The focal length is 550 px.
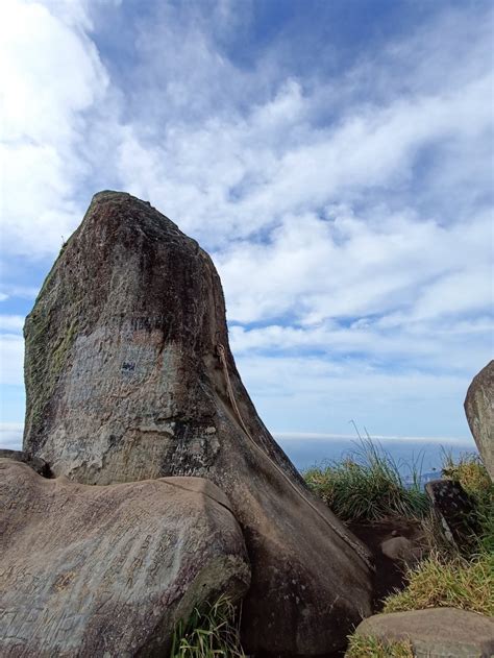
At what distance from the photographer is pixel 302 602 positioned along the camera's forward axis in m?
4.21

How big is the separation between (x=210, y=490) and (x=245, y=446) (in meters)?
1.02

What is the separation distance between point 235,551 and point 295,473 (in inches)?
96.5

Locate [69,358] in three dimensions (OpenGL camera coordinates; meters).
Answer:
(-1.88, -0.31, -5.85)

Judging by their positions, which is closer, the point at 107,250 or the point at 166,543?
the point at 166,543

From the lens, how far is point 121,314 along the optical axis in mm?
5656

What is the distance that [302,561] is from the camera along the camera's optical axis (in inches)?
173

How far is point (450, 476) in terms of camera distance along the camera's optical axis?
740 centimetres

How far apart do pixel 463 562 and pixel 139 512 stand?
10.5ft

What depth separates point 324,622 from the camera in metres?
4.23

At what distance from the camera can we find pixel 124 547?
373cm

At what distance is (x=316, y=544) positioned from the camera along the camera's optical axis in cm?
481

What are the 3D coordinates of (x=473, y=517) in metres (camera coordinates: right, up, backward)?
(2.38, -1.98, -5.82)

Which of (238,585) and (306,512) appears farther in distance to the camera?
(306,512)

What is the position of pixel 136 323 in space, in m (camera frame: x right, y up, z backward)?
(-1.12, 0.05, -5.57)

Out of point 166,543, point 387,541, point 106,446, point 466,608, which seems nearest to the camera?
point 166,543

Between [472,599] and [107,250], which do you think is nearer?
[472,599]

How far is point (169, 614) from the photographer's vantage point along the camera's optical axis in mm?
3426

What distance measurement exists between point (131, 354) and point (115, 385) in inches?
13.5

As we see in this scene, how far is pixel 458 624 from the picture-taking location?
3.84 m

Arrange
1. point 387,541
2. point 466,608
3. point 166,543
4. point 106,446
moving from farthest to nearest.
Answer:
point 387,541, point 106,446, point 466,608, point 166,543

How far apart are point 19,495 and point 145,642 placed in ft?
5.78

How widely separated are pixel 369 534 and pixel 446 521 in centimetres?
111
